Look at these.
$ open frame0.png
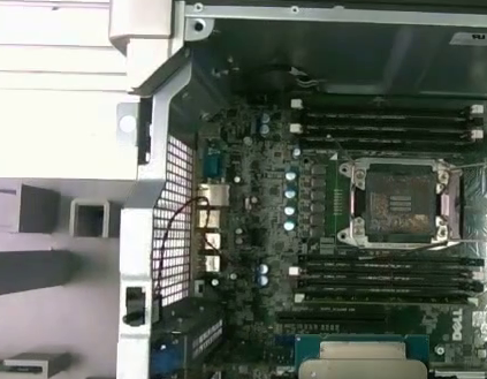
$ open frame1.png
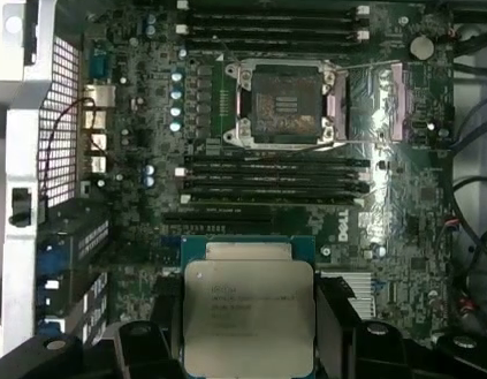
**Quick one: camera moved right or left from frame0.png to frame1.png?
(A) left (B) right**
(B) right

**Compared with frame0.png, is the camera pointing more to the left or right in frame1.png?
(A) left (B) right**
(B) right

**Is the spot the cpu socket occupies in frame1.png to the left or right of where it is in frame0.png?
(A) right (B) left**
(B) left

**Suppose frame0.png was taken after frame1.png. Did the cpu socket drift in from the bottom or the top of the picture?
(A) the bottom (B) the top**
(B) the top

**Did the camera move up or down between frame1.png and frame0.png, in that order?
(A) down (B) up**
(B) up

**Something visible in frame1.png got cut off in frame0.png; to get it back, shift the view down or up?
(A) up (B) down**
(B) down

